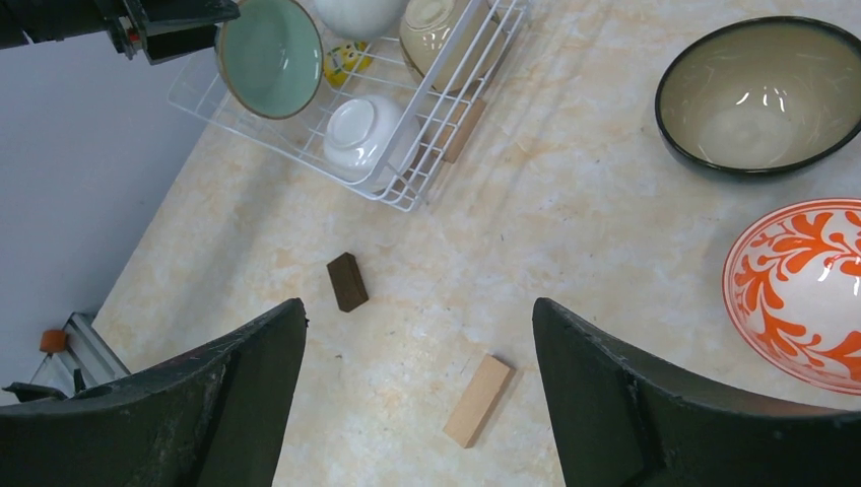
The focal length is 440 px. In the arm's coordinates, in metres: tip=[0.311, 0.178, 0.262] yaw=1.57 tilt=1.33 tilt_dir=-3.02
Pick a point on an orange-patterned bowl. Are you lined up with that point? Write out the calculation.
Orange-patterned bowl: pixel (793, 259)
Where the gripper would land if it went straight down: (560, 389)
Error right in the picture ~ 0.167 m
Error up in the picture ~ 0.069 m
Picture right, in the arm's axes = (cos(yaw), sin(yaw)) = (cos(1.57), sin(1.57)) = (0.001, 1.000)
Picture up, in the arm's axes = (-sin(yaw), cos(yaw)) = (-1.000, 0.001)
Move = error right * picture right + error up * picture up = 0.167 * (0.001, 1.000) + 0.069 * (-1.000, 0.001) = (-0.069, 0.167) m
New position = tip + move = (0.311, 0.178) + (-0.069, 0.167) = (0.242, 0.345) m
Distance to move = sqrt((-0.069)**2 + 0.167**2) = 0.181 m
Lined up (within 0.02 m)? 0.181 >= 0.02, so no
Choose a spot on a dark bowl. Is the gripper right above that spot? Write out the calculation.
Dark bowl: pixel (757, 98)
Where the gripper would land if it went straight down: (560, 389)
Error right in the picture ~ 0.180 m
Error up in the picture ~ 0.198 m
Picture right, in the arm's axes = (cos(yaw), sin(yaw)) = (cos(1.57), sin(1.57)) = (0.001, 1.000)
Picture up, in the arm's axes = (-sin(yaw), cos(yaw)) = (-1.000, 0.001)
Move = error right * picture right + error up * picture up = 0.180 * (0.001, 1.000) + 0.198 * (-1.000, 0.001) = (-0.198, 0.180) m
New position = tip + move = (0.311, 0.178) + (-0.198, 0.180) = (0.113, 0.358) m
Distance to move = sqrt((-0.198)**2 + 0.180**2) = 0.268 m
Lined up (within 0.02 m)? 0.268 >= 0.02, so no
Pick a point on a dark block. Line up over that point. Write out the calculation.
Dark block: pixel (350, 294)
Where the gripper would land if it went straight down: (560, 389)
Error right in the picture ~ -0.202 m
Error up in the picture ~ 0.104 m
Picture right, in the arm's axes = (cos(yaw), sin(yaw)) = (cos(1.57), sin(1.57)) = (0.001, 1.000)
Picture up, in the arm's axes = (-sin(yaw), cos(yaw)) = (-1.000, 0.001)
Move = error right * picture right + error up * picture up = -0.202 * (0.001, 1.000) + 0.104 * (-1.000, 0.001) = (-0.104, -0.202) m
New position = tip + move = (0.311, 0.178) + (-0.104, -0.202) = (0.207, -0.024) m
Distance to move = sqrt((-0.104)**2 + (-0.202)**2) = 0.227 m
Lined up to begin with (within 0.02 m)? 0.227 >= 0.02, so no
